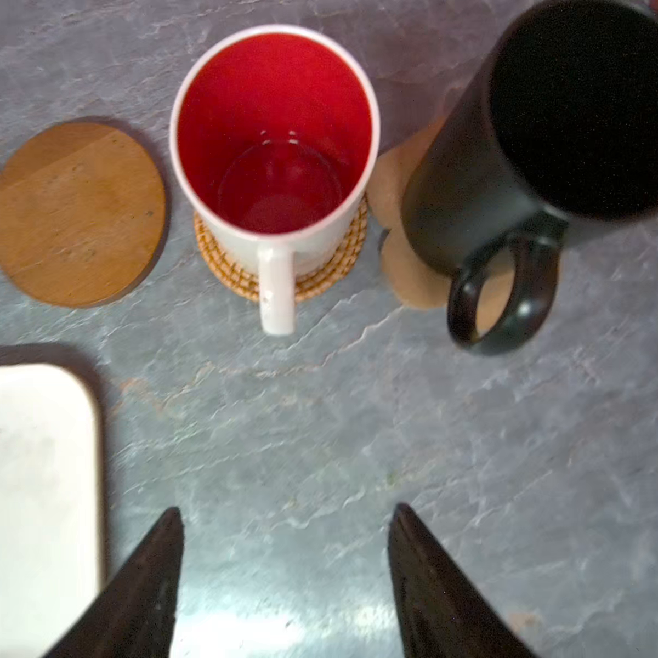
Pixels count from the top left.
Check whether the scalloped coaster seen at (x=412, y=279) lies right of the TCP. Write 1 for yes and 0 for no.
1
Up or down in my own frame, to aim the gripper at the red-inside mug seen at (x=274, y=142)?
Move up.
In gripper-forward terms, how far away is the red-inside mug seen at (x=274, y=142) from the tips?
0.183m ahead.
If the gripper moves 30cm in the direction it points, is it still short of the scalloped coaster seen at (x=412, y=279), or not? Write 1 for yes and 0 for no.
0
